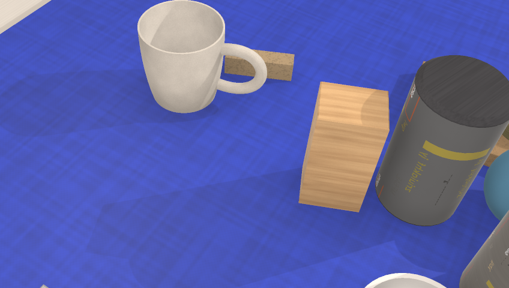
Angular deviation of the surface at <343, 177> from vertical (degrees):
0
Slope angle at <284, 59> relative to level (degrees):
0
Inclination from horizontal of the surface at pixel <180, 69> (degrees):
89
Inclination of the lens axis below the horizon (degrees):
49
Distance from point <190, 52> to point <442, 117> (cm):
20
